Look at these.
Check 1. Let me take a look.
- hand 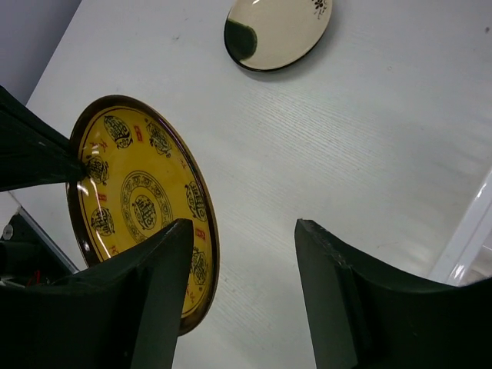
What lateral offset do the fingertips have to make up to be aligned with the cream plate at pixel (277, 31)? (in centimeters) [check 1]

The left/right displacement of the cream plate at pixel (277, 31) relative to the tool tip is 4.6 cm right.

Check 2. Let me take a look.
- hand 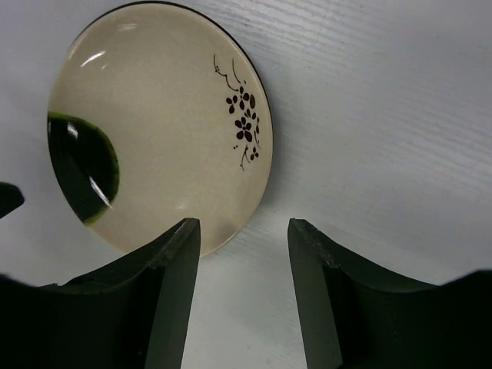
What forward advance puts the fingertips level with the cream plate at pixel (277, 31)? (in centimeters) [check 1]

Measured along the approach axis, the fingertips are short of the cream plate at pixel (277, 31) by 35.7 cm.

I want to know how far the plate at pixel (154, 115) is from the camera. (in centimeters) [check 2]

Looking through the camera, the plate at pixel (154, 115) is about 19.5 cm away.

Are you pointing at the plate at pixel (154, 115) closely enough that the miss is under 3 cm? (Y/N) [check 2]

N

